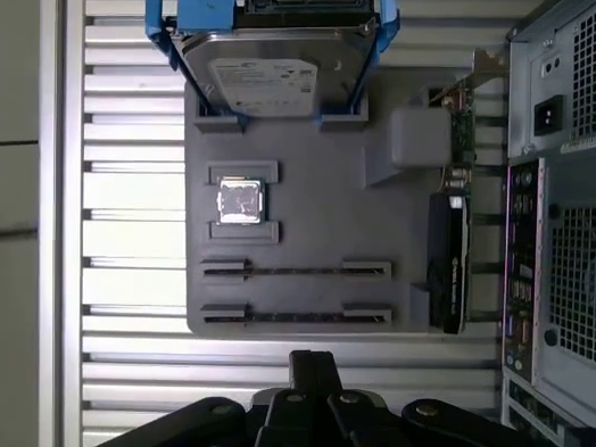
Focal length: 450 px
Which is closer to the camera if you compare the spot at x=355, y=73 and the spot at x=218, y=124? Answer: The spot at x=355, y=73 is in front.
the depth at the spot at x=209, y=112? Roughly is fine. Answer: Maybe 33 cm.
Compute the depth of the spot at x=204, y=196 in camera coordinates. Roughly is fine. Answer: The spot at x=204, y=196 sits about 35 cm away.
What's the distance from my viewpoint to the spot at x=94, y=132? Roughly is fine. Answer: Maybe 36 cm.
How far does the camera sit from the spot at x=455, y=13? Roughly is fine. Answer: The depth is 37 cm.
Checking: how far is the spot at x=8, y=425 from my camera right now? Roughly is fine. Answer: About 119 cm from the camera.
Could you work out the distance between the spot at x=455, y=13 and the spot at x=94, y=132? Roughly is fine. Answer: Just about 31 cm.
